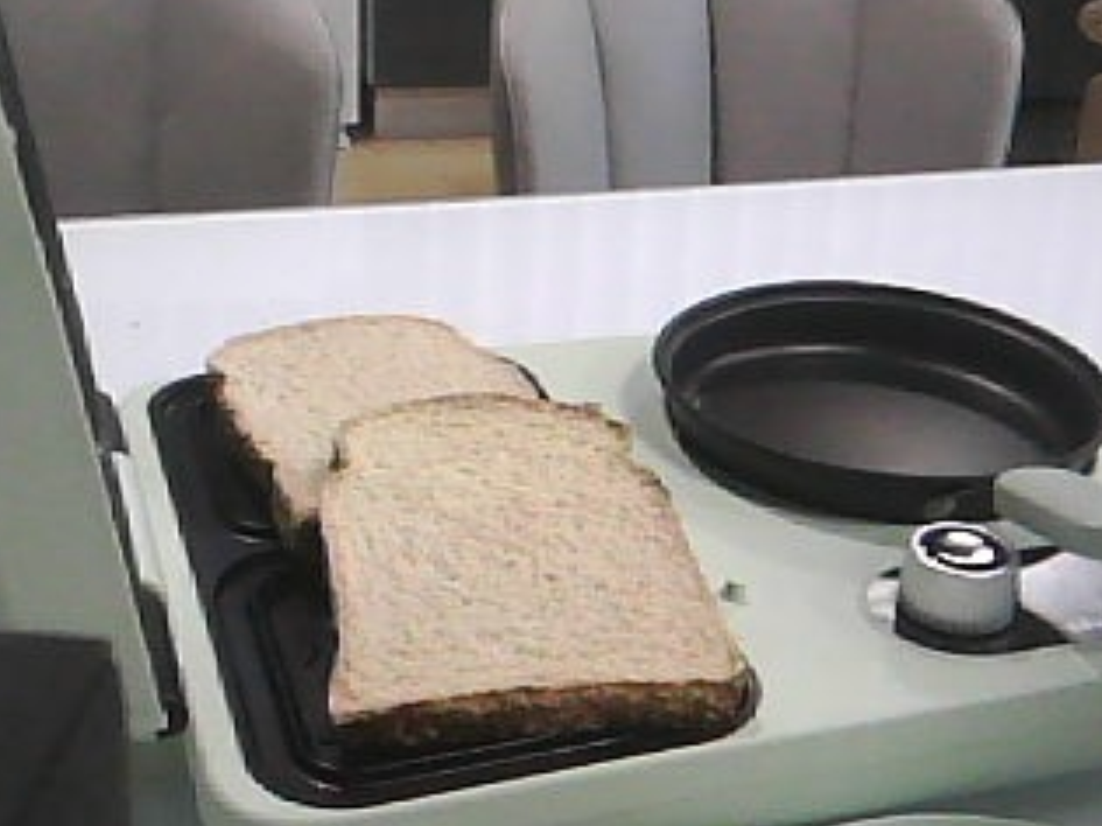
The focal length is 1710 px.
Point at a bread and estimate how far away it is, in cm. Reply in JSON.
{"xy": [523, 596], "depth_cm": 46.4}
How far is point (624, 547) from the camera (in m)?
0.488
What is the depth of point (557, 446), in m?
0.523
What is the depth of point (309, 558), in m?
0.500
